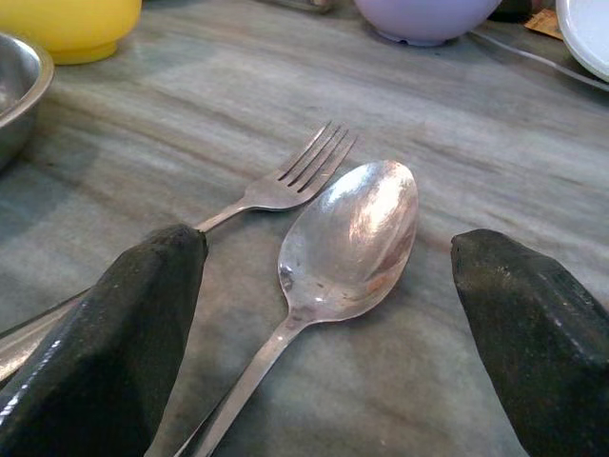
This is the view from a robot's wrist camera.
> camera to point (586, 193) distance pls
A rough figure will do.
Around 18 cm.
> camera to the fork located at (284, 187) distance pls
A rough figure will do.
Around 16 cm.
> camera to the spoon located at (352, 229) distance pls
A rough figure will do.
Around 13 cm.
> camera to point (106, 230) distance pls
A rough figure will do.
Around 14 cm.
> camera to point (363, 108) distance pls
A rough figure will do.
Around 23 cm.
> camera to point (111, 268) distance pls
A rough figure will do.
Around 7 cm.
